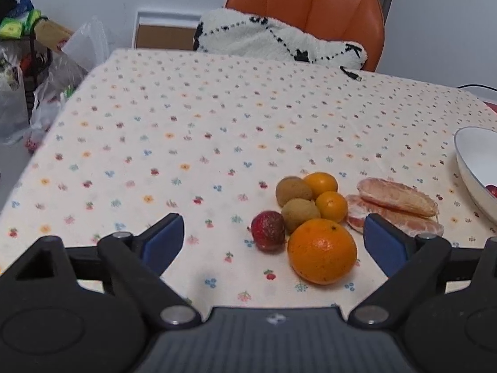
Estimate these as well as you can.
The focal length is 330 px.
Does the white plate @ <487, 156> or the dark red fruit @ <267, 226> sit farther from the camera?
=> The white plate
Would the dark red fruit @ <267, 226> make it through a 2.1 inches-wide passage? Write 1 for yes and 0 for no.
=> 1
